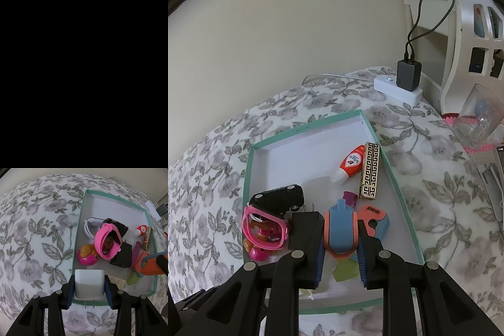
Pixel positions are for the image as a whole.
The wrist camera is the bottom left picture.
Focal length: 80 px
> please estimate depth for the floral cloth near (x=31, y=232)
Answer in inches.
Depth: 7 in.
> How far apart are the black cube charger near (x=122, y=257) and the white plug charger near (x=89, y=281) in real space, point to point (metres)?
My estimate is 0.09 m.
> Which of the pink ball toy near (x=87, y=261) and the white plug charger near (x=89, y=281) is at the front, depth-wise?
The white plug charger is nearer.
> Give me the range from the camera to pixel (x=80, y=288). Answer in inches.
4 in, roughly.
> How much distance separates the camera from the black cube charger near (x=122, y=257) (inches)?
6 in.
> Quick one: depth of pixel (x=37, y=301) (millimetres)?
The depth is 56 mm.
